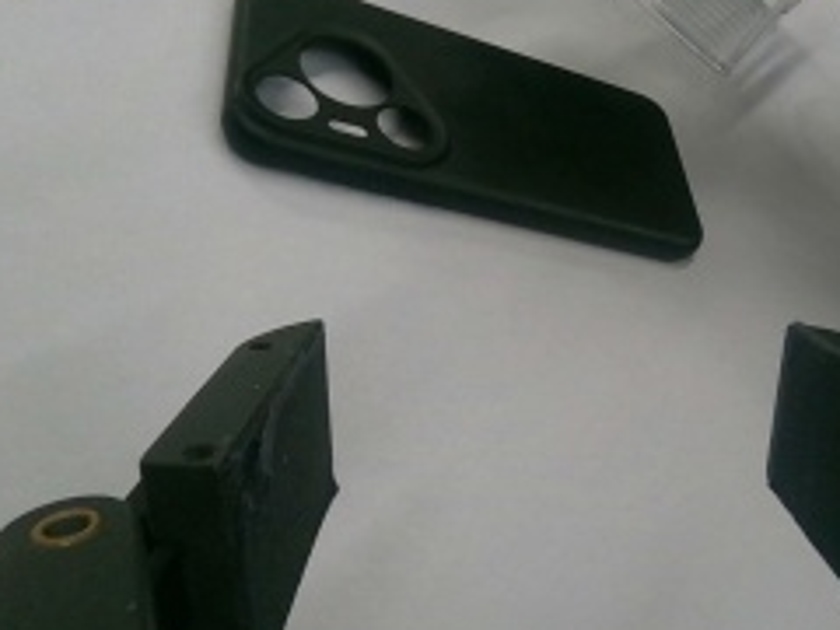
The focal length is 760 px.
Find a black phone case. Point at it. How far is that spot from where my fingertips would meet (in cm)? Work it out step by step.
Where the fingertips would meet: pixel (544, 381), depth ≈ 11.2 cm
Black phone case: pixel (498, 138), depth ≈ 24.9 cm
Forward = object depth − fingertip depth = 24.9 − 11.2 = 13.7 cm
Right of the fingertips ≈ -0.3 cm
Down from the fingertips ≈ -7.7 cm
Straight-line distance = √(forward² + right² + down²) = √(13.7² + (-0.3)² + (-7.7)²) = 15.7 cm
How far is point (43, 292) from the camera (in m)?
0.170
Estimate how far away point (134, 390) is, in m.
0.168
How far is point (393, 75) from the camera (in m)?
0.241
